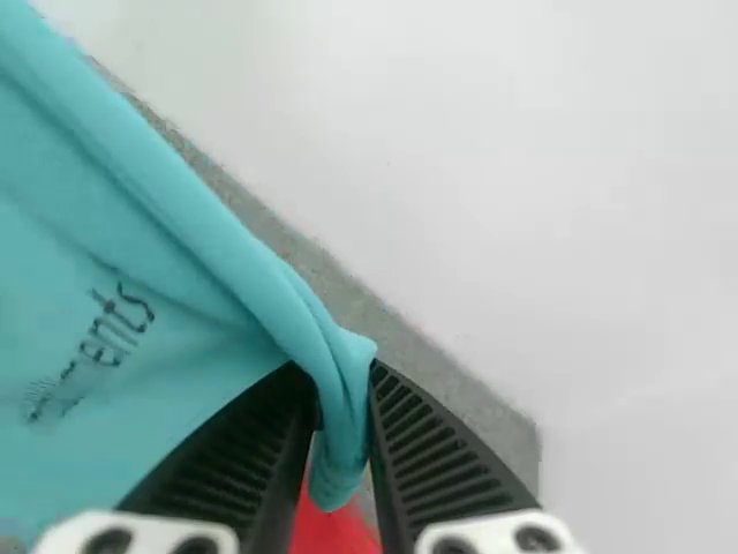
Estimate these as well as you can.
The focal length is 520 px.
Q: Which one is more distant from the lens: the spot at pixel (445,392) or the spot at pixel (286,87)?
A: The spot at pixel (445,392)
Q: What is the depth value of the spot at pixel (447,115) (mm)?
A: About 483mm
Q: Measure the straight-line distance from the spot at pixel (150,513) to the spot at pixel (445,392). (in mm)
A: About 564mm
